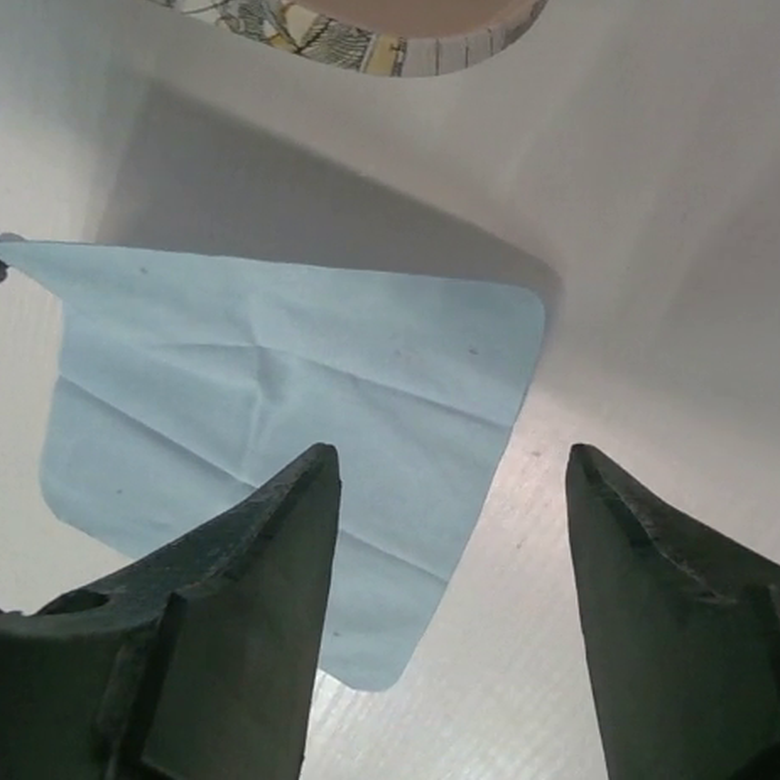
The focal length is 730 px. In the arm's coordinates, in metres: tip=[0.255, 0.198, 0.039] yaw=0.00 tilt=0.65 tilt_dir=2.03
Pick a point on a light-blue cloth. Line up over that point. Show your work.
Light-blue cloth: pixel (237, 358)
Spot straight below the gripper: (498, 399)
Error right in the image ≈ -0.074 m
Error up in the image ≈ 0.004 m
Image right, in the arm's axes = (cos(yaw), sin(yaw)) = (cos(0.00), sin(0.00)) = (1.000, 0.000)
Image up, in the arm's axes = (-sin(yaw), cos(yaw)) = (0.000, 1.000)
Move = error right × image right + error up × image up = -0.074 × (1.000, 0.000) + 0.004 × (0.000, 1.000) = (-0.074, 0.004) m
Target = tip + move = (0.255, 0.198) + (-0.074, 0.004) = (0.181, 0.202) m
Length of the move = √((-0.074)² + 0.004²) = 0.074 m
Lined up before moving (within 0.02 m)? 0.074 ≥ 0.02, so no
